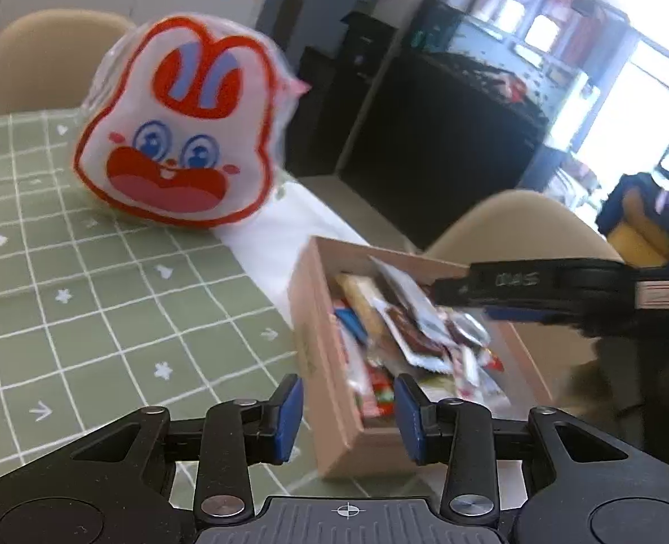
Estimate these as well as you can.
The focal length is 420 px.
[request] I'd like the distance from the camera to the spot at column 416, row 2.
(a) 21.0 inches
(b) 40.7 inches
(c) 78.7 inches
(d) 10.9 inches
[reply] c
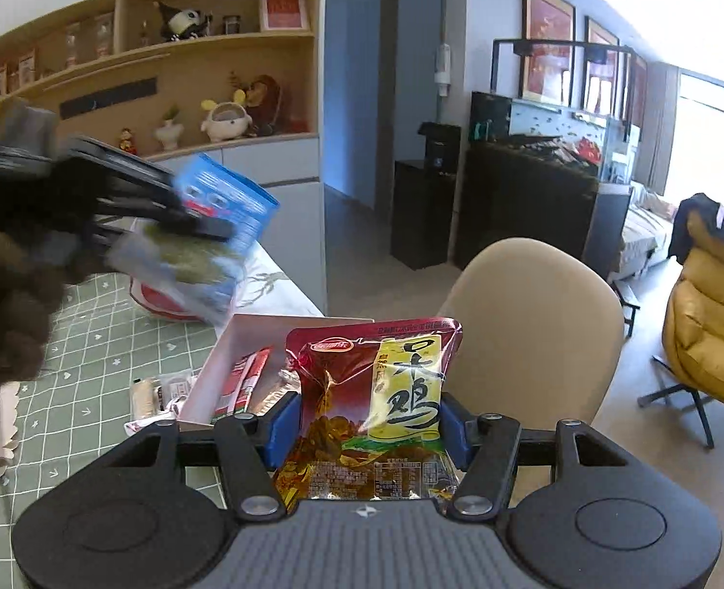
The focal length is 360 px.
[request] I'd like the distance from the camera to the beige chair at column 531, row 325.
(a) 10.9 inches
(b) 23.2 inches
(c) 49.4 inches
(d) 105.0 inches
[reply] b
